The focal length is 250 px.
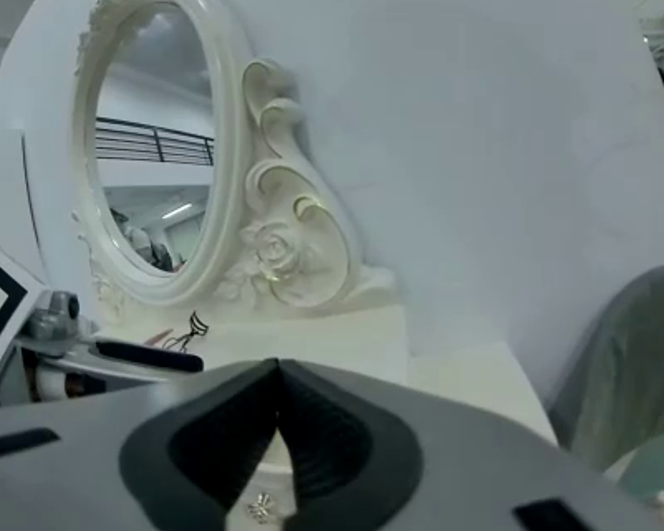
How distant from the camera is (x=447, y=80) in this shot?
23.0 cm

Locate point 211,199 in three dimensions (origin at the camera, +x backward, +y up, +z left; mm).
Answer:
(-294, 86, 157)

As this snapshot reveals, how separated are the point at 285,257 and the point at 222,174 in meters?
0.133

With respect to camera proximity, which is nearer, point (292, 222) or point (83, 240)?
point (292, 222)

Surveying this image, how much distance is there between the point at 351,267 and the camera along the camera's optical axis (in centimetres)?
27.8

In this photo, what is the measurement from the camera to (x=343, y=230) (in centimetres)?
27.0

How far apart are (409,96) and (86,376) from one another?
14.62 inches

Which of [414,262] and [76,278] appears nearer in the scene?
[414,262]

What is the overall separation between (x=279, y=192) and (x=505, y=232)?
26.6cm

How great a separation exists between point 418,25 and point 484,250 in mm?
271

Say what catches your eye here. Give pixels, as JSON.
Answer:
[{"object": "ornate white oval mirror", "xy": [148, 159]}, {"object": "small drawer handle", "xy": [260, 508]}]

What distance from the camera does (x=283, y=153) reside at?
0.266m

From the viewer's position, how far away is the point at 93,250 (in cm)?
41.7

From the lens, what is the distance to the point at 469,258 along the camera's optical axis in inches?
11.03

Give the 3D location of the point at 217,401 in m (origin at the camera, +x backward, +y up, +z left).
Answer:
(-0.067, -0.042, 0.033)

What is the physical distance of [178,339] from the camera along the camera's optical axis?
0.329 metres

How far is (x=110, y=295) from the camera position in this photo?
0.443m

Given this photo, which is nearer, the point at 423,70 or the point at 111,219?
the point at 423,70
